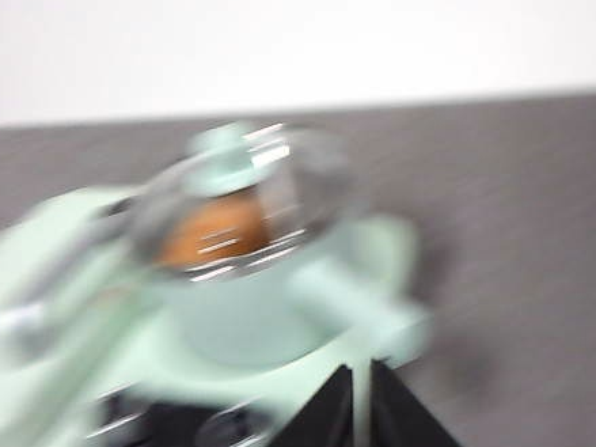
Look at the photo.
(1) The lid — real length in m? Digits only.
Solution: 0.150
